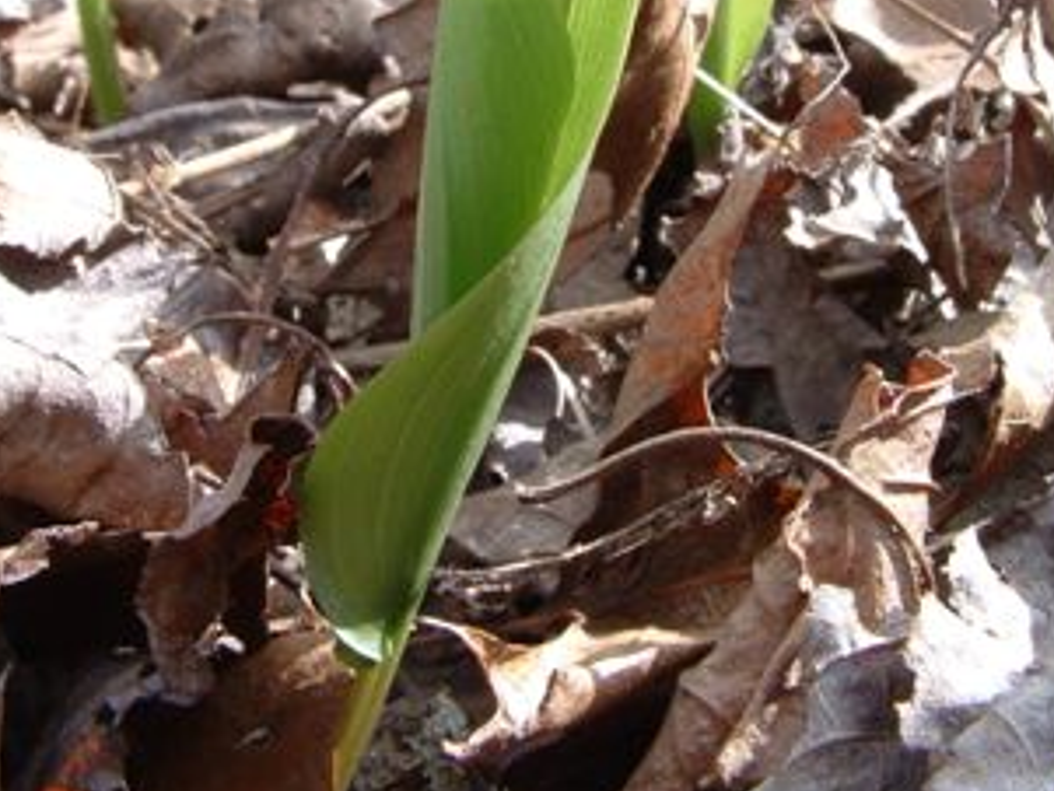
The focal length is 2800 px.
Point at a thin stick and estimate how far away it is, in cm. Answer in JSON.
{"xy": [754, 442], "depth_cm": 34.1}
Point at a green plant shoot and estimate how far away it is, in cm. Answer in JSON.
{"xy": [491, 134], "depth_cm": 31.3}
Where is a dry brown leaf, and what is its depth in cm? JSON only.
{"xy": [772, 624], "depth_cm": 32.8}
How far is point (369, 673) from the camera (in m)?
0.325
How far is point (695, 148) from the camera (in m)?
0.455
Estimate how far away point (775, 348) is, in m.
0.405
